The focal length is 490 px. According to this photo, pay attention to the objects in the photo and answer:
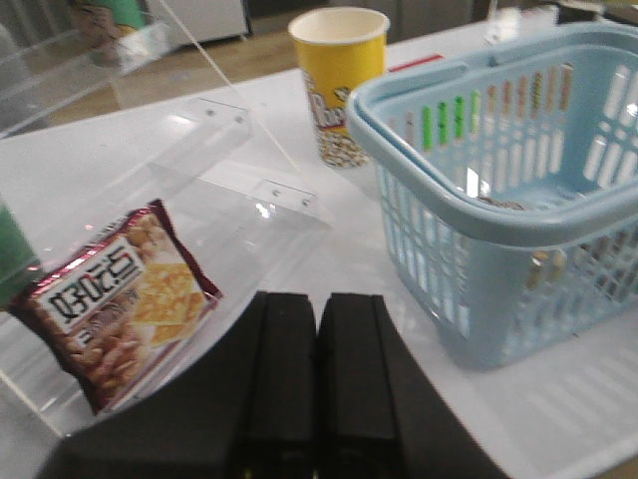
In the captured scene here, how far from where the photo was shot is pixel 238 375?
0.080 metres

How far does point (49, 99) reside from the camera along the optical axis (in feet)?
1.437

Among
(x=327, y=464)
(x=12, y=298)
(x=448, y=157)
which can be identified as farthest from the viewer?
(x=448, y=157)

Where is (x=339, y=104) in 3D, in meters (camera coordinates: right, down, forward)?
(0.024, -0.141, 0.610)

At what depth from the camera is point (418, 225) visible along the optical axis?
1.325ft

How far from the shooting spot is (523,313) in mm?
371

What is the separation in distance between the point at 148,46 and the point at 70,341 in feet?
1.001

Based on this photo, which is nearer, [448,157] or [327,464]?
[327,464]

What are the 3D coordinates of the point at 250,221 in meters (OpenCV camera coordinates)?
(-0.086, 0.005, 0.606)

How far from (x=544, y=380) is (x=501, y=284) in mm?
125

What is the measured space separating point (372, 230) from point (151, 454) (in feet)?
1.688

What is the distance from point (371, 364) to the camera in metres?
0.087

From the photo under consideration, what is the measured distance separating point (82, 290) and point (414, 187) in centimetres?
26.2

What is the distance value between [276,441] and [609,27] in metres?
0.556

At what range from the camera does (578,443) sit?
36.3cm

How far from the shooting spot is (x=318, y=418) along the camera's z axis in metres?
0.084

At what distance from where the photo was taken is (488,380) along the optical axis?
1.342ft

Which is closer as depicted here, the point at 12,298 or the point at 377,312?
the point at 377,312

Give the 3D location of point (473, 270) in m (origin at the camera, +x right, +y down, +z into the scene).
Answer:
(0.108, 0.038, 0.345)

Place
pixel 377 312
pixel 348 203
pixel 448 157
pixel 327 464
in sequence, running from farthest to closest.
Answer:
1. pixel 348 203
2. pixel 448 157
3. pixel 377 312
4. pixel 327 464

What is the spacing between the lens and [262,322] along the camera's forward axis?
0.324ft

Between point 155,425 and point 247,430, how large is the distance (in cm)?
1.3

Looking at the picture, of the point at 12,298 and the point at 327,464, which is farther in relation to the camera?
the point at 12,298
